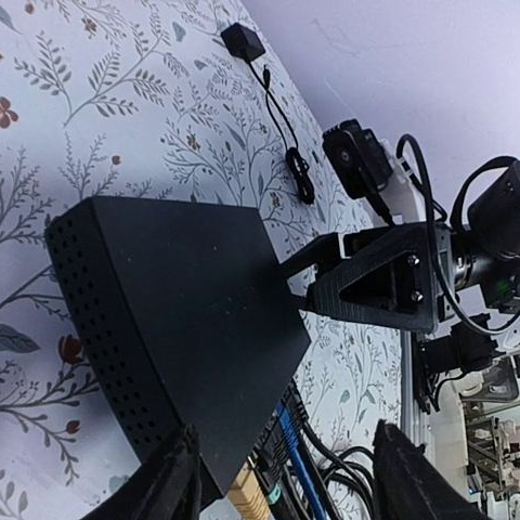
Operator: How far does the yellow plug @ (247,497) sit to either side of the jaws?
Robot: Left: 20 mm.
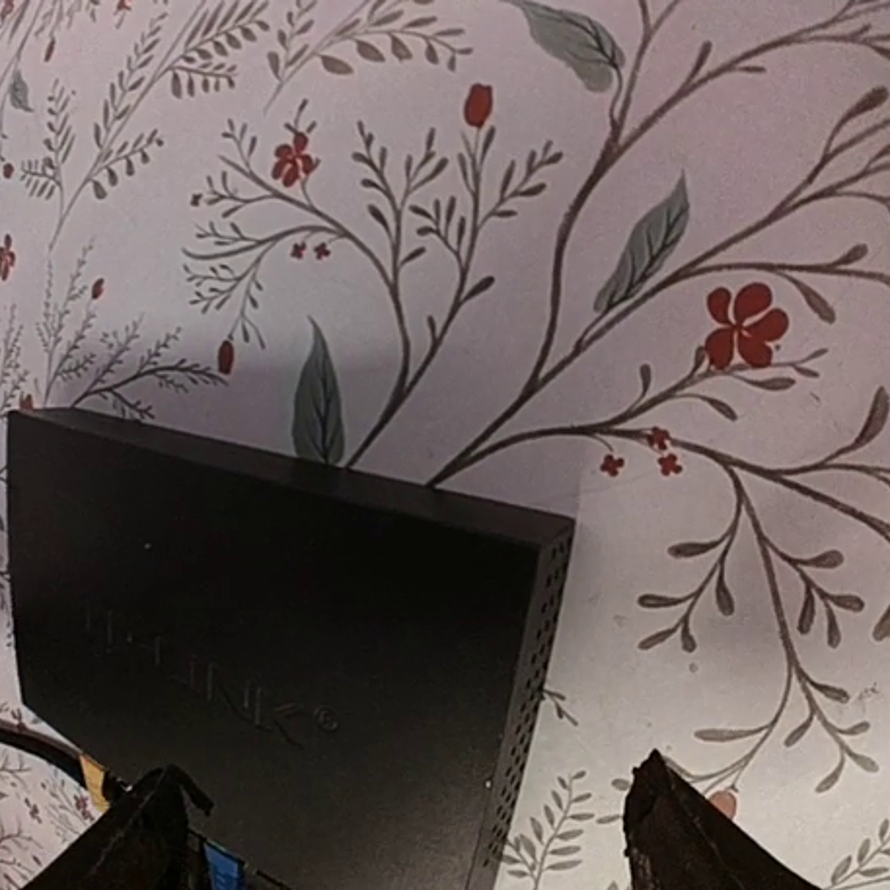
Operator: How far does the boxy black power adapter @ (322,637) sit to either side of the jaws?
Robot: Left: 15 mm.
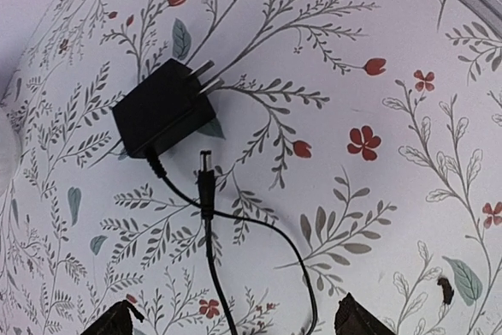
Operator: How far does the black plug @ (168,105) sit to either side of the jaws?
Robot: Left: 32 mm.
